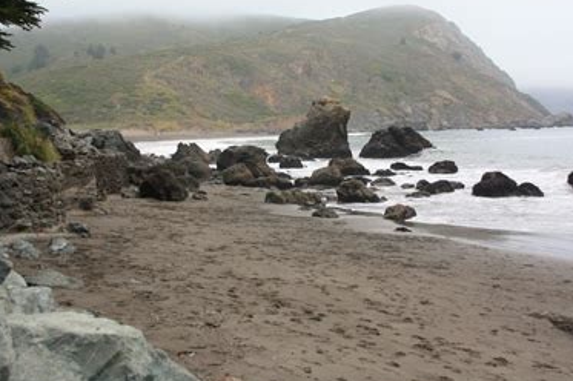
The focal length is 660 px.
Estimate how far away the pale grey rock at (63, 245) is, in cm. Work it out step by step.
Edge pixels: (48, 248), (75, 246)
Physical size ≈ 38.0 cm
Size in the image = √((75 − 48)² + (248 − 246)²) = 27 px
Distance from the camera = focal length × physical size ÷ size in the image = 660 × 38.0 ÷ 27 = 928.9 cm
